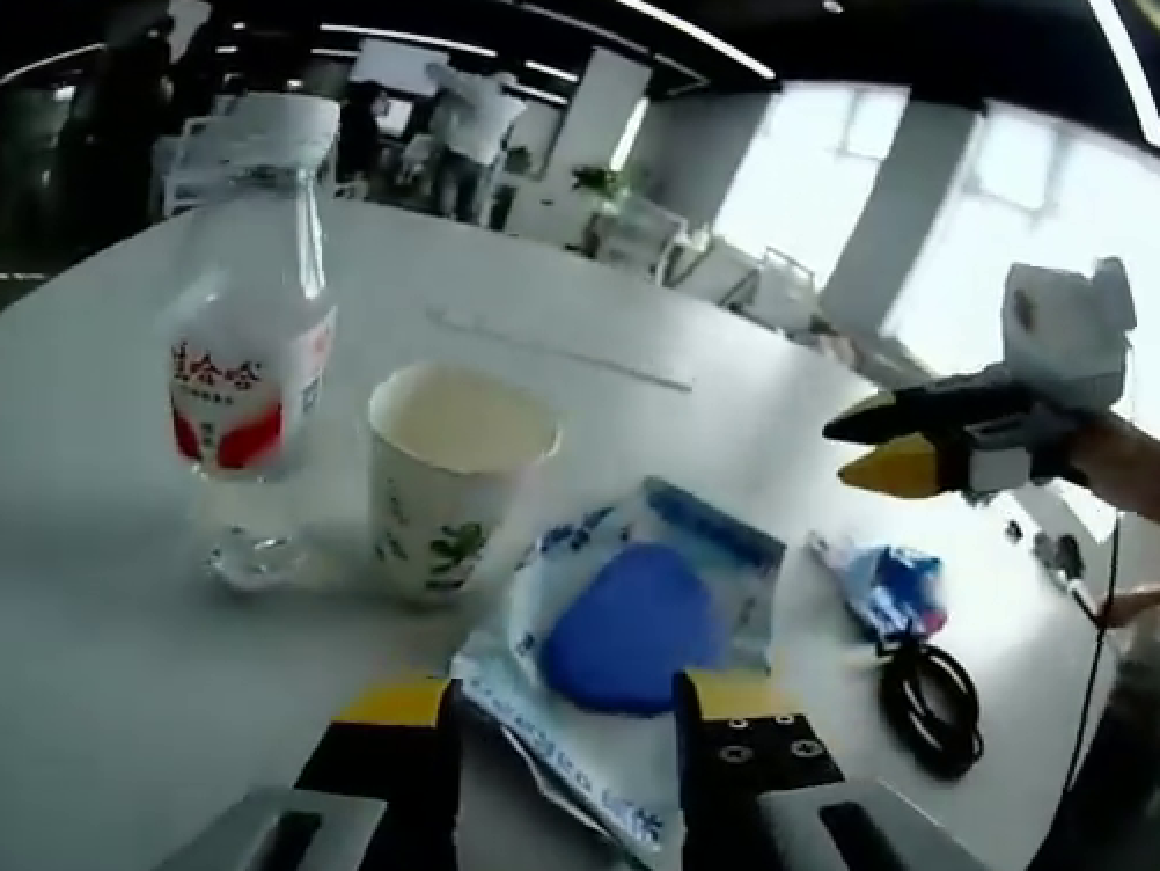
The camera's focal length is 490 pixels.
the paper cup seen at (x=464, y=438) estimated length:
8.7 centimeters
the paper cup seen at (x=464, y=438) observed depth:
20.5 centimeters
